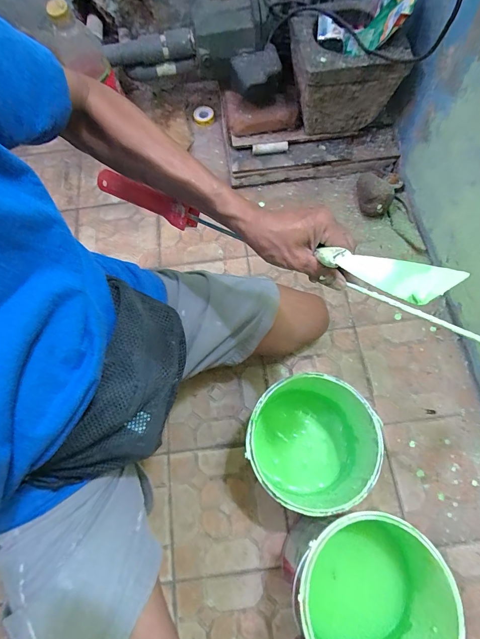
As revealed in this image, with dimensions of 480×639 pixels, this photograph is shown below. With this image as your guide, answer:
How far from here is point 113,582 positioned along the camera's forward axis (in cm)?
35.9

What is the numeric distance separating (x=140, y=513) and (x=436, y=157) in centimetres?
83.2

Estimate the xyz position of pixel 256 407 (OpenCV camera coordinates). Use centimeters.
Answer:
(2.4, 12.6, 48.2)

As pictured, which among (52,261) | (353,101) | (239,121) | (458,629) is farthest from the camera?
(239,121)

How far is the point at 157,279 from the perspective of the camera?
1.645 feet

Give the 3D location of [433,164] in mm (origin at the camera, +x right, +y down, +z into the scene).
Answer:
(407, -326, 707)

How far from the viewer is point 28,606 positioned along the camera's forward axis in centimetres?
33.3

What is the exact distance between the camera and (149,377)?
34.1 cm

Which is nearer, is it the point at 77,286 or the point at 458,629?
the point at 77,286

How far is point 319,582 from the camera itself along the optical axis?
502 mm

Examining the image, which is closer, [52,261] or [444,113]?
[52,261]

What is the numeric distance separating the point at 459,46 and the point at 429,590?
2.797ft

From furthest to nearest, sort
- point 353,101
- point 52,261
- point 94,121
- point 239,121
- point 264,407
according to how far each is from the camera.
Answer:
point 239,121 > point 353,101 > point 264,407 > point 94,121 > point 52,261

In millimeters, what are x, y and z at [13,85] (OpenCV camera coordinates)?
(-167, -173, 252)

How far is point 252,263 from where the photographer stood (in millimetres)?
776

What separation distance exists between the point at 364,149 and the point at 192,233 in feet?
1.532

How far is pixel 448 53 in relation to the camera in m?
0.627

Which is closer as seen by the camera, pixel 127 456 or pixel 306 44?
pixel 127 456

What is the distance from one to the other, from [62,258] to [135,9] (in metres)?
0.897

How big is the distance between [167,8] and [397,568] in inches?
50.24

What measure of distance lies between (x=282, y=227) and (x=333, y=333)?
16.42 inches

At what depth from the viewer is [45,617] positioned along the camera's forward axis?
331mm

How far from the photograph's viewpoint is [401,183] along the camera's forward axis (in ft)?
2.620
